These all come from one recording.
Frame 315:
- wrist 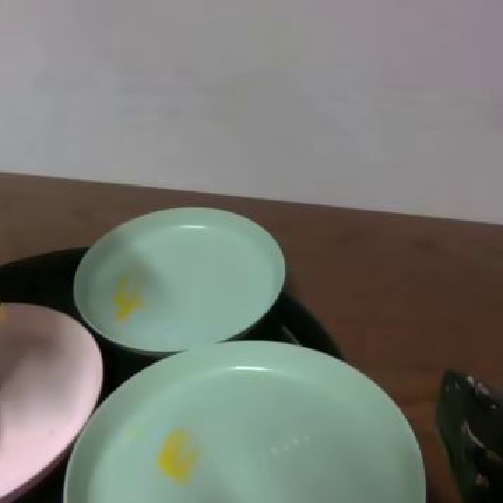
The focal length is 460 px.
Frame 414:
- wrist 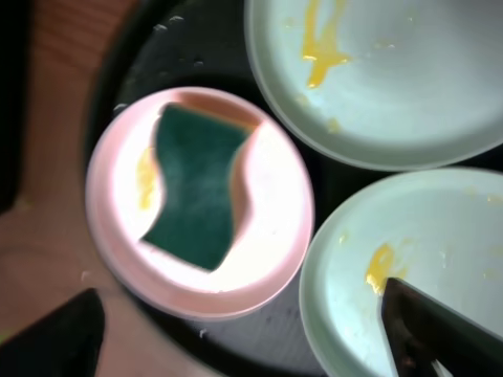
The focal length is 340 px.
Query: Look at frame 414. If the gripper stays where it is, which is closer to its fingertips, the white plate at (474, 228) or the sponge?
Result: sponge
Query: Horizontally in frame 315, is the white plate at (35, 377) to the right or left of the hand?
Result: left
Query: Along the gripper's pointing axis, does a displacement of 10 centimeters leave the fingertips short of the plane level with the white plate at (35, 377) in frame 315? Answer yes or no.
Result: yes
